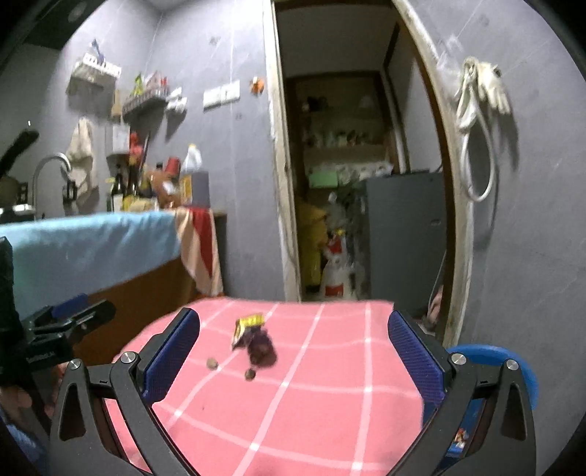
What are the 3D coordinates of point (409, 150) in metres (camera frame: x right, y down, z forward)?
(0.981, -0.774, 1.556)

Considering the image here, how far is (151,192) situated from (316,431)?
895 mm

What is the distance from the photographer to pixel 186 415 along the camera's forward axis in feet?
0.627

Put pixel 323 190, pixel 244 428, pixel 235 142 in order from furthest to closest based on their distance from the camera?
pixel 323 190 > pixel 235 142 > pixel 244 428

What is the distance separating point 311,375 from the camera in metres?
0.266

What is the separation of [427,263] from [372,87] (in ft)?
5.868

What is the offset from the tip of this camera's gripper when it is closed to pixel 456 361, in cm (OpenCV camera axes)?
(6.0, 0.7, -7.1)

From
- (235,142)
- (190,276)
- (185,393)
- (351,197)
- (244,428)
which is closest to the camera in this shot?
(244,428)

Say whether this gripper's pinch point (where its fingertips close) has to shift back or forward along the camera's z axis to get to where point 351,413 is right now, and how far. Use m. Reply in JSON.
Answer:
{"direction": "forward", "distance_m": 0.062}

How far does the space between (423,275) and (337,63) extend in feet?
6.589

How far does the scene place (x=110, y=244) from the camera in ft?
1.055

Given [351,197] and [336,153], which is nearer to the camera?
[351,197]

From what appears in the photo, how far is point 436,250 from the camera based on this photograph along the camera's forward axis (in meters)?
1.064

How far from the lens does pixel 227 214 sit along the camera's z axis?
84.4cm

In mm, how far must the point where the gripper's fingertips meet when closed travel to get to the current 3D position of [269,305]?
413

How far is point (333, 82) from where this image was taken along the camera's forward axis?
181.0 cm

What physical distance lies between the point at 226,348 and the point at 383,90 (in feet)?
7.621

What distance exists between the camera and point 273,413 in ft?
0.665

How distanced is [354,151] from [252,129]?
1.408 m

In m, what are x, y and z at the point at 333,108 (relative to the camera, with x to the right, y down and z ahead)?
(0.412, -1.306, 1.867)

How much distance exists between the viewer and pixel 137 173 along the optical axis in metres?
0.724

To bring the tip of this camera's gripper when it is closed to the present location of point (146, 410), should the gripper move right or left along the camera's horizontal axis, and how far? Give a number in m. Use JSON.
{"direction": "left", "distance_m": 0.042}

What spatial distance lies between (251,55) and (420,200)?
1099mm

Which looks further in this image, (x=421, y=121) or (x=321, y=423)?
(x=421, y=121)

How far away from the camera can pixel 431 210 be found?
104.4cm

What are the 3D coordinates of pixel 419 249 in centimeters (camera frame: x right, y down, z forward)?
(69.7, 3.2, 107.9)

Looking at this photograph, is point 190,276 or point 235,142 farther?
point 235,142
